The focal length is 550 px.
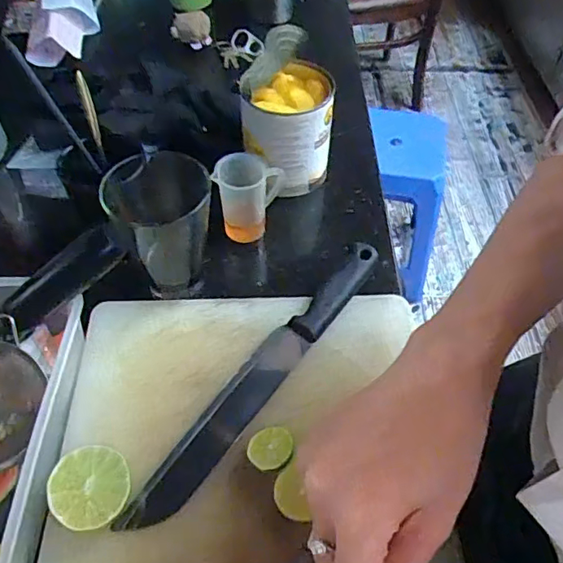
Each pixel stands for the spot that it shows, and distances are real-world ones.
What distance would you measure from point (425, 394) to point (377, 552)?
6.9cm

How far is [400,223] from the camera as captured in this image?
180.8 centimetres

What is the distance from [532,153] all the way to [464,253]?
563mm

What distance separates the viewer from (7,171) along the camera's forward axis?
2.138ft

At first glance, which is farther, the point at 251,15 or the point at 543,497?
the point at 251,15

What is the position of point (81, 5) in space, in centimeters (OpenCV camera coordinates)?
(-29.1, -40.3, 79.7)

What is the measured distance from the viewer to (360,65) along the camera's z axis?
2109 millimetres

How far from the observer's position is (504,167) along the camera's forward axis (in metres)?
1.975

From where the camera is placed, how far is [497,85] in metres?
2.314

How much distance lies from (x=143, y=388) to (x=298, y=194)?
286 mm

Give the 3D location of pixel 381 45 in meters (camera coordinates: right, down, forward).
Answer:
(0.368, -0.872, 2.016)

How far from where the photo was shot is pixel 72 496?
37.7 cm

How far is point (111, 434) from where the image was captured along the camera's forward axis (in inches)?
17.59

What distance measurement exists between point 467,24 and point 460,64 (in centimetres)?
34.3

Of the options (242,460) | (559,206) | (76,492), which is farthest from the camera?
(242,460)

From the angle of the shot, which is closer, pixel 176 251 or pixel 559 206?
pixel 559 206

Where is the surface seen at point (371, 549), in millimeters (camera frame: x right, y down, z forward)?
(35, 105, 214)

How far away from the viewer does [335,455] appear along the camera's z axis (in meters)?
0.235

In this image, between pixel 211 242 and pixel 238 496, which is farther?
pixel 211 242

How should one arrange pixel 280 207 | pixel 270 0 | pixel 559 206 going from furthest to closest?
pixel 270 0, pixel 280 207, pixel 559 206

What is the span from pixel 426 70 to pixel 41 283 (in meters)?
2.206

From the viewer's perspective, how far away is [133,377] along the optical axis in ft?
1.551

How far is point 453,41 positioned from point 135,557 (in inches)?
102.83
